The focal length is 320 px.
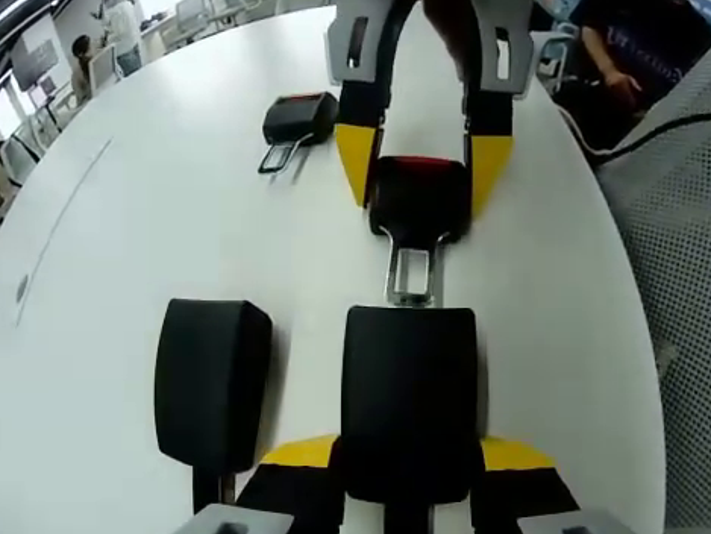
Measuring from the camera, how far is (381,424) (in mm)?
100

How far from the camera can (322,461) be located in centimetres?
8.3

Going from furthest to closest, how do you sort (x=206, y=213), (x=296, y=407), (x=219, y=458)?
(x=206, y=213) → (x=296, y=407) → (x=219, y=458)

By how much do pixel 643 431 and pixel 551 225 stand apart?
0.132m

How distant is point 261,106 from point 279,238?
0.551 feet

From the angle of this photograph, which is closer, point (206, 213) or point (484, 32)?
point (484, 32)

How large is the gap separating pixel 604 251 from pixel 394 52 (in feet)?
0.549

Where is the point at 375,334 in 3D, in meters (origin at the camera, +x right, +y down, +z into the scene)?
(0.007, 0.024, 0.115)

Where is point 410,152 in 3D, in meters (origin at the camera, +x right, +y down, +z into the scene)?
(0.035, -0.079, 0.209)

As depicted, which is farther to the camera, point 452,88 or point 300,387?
point 452,88

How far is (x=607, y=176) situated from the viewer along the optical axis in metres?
0.184

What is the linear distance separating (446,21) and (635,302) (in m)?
0.197

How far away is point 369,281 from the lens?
162mm

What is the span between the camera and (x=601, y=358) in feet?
0.401

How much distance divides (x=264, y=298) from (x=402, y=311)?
0.268 feet

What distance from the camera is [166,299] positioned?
17.6 centimetres

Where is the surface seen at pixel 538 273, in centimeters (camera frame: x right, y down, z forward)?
(9.7, 0.3, 15.1)

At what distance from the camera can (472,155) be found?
15.1 centimetres

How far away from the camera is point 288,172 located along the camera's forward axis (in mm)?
213

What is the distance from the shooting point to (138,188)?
0.796ft

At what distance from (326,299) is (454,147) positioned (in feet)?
0.450

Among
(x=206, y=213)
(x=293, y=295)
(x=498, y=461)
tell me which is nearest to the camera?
(x=498, y=461)

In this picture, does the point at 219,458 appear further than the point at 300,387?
No
